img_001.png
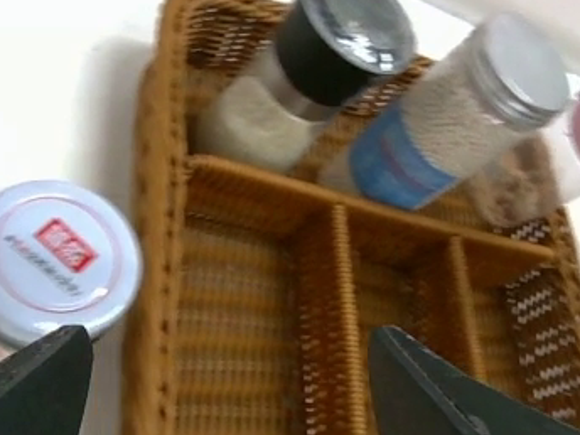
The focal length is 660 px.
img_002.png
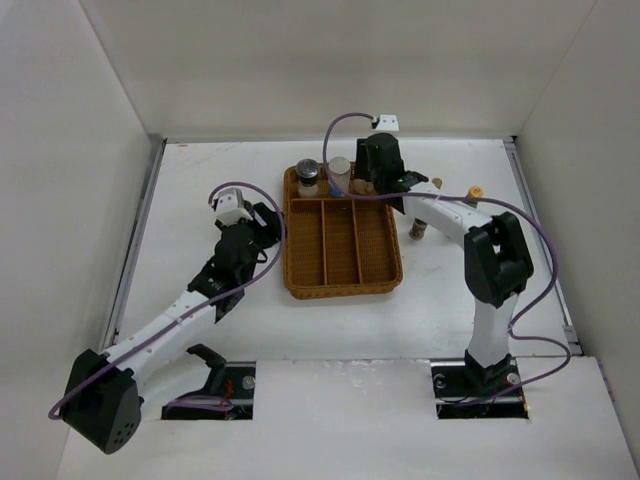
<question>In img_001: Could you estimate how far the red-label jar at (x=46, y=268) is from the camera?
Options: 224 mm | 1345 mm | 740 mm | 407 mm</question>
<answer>224 mm</answer>
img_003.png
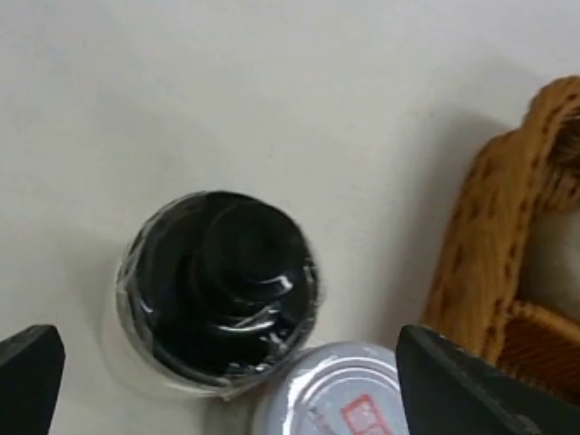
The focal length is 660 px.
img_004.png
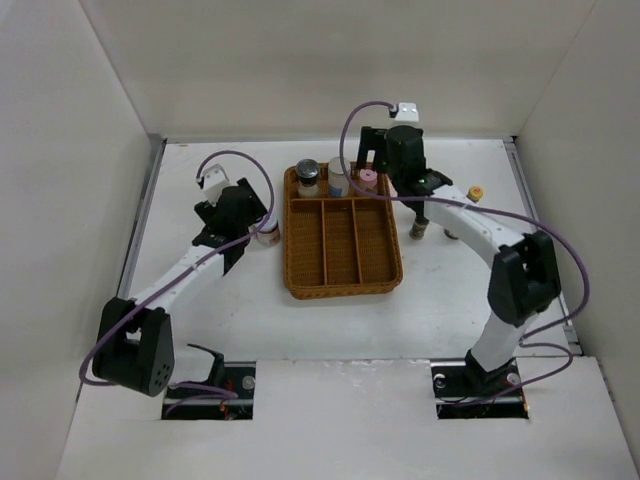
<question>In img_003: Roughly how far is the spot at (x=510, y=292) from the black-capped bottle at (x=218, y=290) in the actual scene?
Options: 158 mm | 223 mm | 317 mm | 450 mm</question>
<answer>158 mm</answer>
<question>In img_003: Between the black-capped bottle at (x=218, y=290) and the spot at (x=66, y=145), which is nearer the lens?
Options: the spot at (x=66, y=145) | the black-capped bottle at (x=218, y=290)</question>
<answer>the black-capped bottle at (x=218, y=290)</answer>
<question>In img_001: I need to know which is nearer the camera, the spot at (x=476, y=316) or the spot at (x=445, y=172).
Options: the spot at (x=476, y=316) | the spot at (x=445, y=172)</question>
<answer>the spot at (x=445, y=172)</answer>
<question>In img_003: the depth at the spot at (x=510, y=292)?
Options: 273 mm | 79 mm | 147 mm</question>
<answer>273 mm</answer>
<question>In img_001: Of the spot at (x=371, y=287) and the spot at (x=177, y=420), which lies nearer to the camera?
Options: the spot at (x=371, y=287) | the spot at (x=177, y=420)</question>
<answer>the spot at (x=177, y=420)</answer>
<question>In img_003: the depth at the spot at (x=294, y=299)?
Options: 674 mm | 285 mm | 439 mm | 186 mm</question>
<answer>186 mm</answer>
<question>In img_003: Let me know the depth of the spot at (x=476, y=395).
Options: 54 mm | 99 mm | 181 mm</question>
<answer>99 mm</answer>
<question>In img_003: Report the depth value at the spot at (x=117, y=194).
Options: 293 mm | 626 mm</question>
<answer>293 mm</answer>
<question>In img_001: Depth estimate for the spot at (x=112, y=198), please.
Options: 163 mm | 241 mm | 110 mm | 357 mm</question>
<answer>357 mm</answer>
